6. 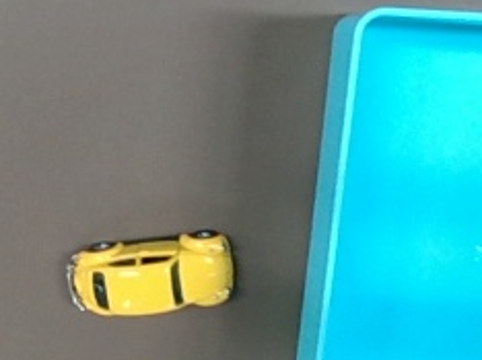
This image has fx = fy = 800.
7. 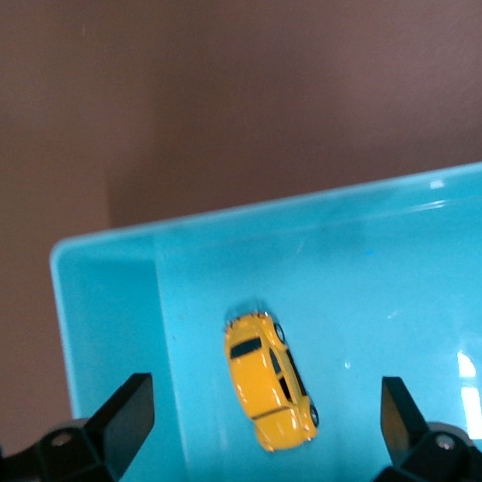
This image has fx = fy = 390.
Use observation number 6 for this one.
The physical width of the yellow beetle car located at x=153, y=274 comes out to 4.6 cm.
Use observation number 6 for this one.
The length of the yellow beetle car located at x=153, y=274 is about 10.7 cm.
